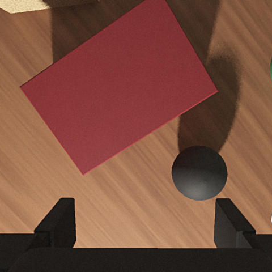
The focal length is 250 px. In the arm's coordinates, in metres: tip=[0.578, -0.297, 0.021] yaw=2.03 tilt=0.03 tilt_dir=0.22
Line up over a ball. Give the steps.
Ball: pixel (199, 173)
Spot straight below the gripper: (146, 160)
Error right in the picture ~ 0.038 m
Error up in the picture ~ 0.002 m
Picture right, in the arm's axes = (cos(yaw), sin(yaw)) = (cos(2.03), sin(2.03)) = (-0.443, 0.896)
Picture up, in the arm's axes = (-sin(yaw), cos(yaw)) = (-0.896, -0.443)
Move = error right * picture right + error up * picture up = 0.038 * (-0.443, 0.896) + 0.002 * (-0.896, -0.443) = (-0.019, 0.033) m
Goal = tip + move = (0.578, -0.297) + (-0.019, 0.033) = (0.559, -0.264) m
Distance to move = sqrt((-0.019)**2 + 0.033**2) = 0.038 m
Lined up before moving (within 0.02 m)? 0.038 >= 0.02, so no
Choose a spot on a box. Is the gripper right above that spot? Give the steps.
Box: pixel (120, 85)
Spot straight below the gripper: (146, 160)
Error right in the picture ~ -0.015 m
Error up in the picture ~ 0.062 m
Picture right, in the arm's axes = (cos(yaw), sin(yaw)) = (cos(2.03), sin(2.03)) = (-0.443, 0.896)
Picture up, in the arm's axes = (-sin(yaw), cos(yaw)) = (-0.896, -0.443)
Move = error right * picture right + error up * picture up = -0.015 * (-0.443, 0.896) + 0.062 * (-0.896, -0.443) = (-0.049, -0.041) m
Goal = tip + move = (0.578, -0.297) + (-0.049, -0.041) = (0.529, -0.338) m
Distance to move = sqrt((-0.049)**2 + (-0.041)**2) = 0.064 m
Lined up (within 0.02 m)? 0.064 >= 0.02, so no
